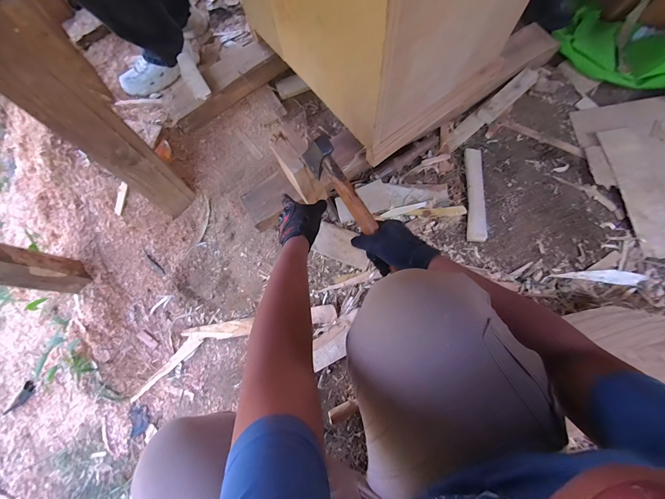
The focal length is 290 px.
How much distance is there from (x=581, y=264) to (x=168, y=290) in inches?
48.76

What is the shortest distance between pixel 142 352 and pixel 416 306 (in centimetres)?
104.3

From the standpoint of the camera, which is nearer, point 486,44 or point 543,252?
point 486,44

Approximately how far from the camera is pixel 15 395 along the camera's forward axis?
117.0 cm

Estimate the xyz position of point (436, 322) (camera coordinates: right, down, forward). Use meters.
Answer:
(0.110, 0.078, 0.304)

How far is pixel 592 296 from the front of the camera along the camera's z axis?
2.346 feet

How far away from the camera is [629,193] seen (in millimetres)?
776

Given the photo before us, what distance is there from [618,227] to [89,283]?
159.3 cm

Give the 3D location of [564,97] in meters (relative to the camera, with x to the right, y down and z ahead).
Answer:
(0.723, -0.476, 0.894)

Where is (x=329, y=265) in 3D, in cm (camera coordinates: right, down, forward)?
(-0.9, 4.5, 83.8)

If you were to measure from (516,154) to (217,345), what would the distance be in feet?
3.632

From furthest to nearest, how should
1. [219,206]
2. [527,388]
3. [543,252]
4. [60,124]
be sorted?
[219,206]
[543,252]
[60,124]
[527,388]

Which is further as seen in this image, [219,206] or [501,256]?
[219,206]

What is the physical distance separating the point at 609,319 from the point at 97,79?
1118 millimetres

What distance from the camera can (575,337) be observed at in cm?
39.5

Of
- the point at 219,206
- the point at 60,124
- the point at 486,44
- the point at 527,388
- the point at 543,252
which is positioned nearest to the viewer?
the point at 527,388

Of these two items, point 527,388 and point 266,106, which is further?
point 266,106

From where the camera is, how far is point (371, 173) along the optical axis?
0.892 metres

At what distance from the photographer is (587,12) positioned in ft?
2.985

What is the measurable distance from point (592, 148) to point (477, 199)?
367 millimetres

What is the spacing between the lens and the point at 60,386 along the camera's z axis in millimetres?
1120

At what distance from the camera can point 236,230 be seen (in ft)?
2.987

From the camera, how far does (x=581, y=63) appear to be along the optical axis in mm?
881
